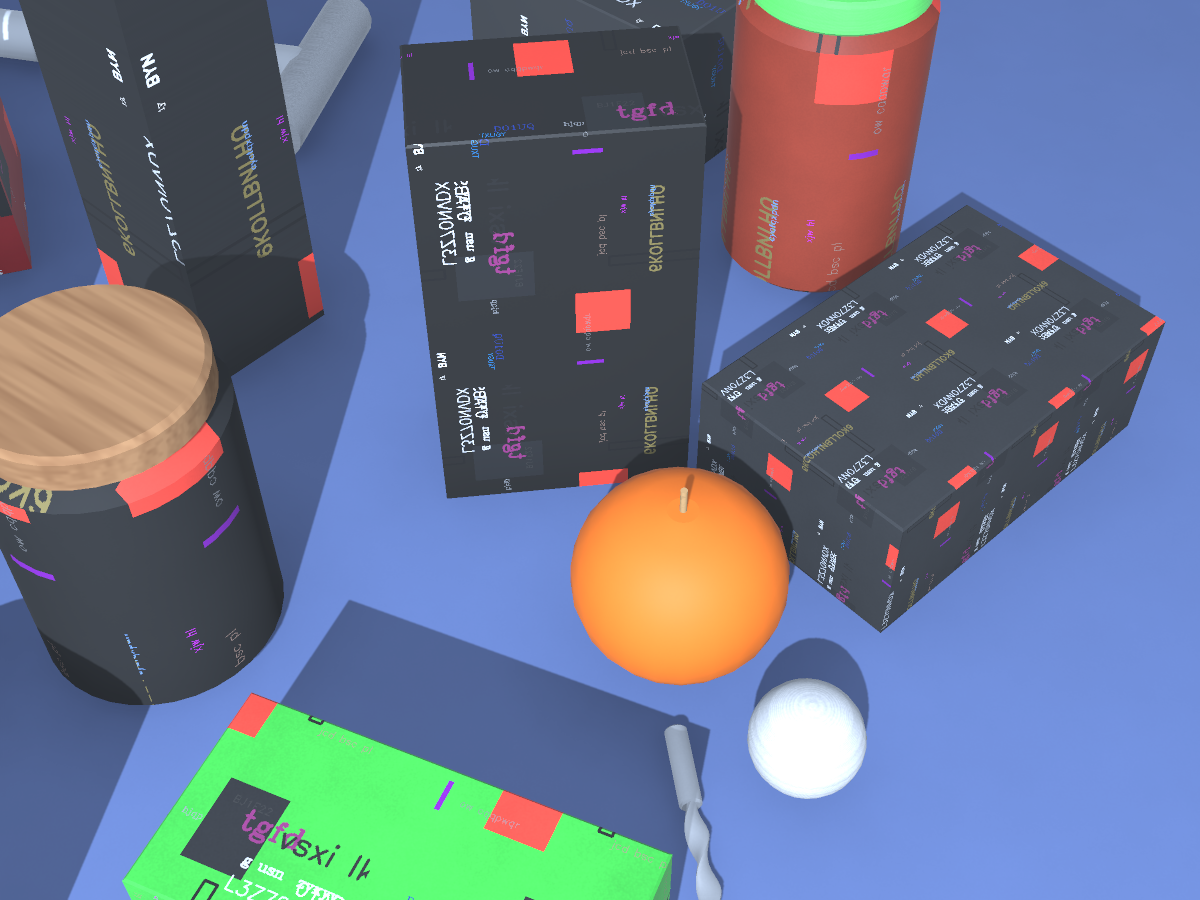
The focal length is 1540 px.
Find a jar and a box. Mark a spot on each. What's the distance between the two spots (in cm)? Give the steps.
Jar: at (131, 496), depth ≈ 47.0 cm
Box: at (926, 408), depth ≈ 56.6 cm
Offset in the image plane ≈ 26.5 cm
Depth offset = 56.6 - 47.0 = 9.6 cm
Distance = √(offset in the image plane² + depth offset²) = √(26.5² + 9.6²) = 28.2 cm
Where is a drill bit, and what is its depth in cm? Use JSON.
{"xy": [691, 805], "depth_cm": 51.5}
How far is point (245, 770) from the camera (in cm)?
44.8
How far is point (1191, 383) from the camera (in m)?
0.659
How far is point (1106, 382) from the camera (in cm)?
58.9
